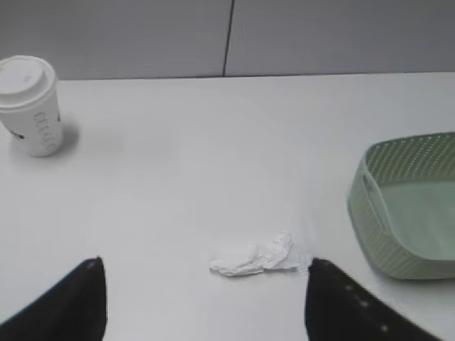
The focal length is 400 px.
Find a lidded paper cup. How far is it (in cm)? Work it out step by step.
Location: (23, 104)
Opposite edges: (2, 124), (57, 80)
Size in the image = √((57 - 2)² + (124 - 80)²) = 70 px
Actual size ≈ 8.4 cm
Depth = focal length × actual size / size in the image = 400 × 8.4 / 70 = 48.0 cm
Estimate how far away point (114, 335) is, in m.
0.42
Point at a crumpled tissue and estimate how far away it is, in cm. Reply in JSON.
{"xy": [257, 256], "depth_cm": 46.4}
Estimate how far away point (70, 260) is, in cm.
46.7
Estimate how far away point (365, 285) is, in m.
0.46
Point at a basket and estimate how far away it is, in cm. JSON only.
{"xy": [407, 208], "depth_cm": 51.5}
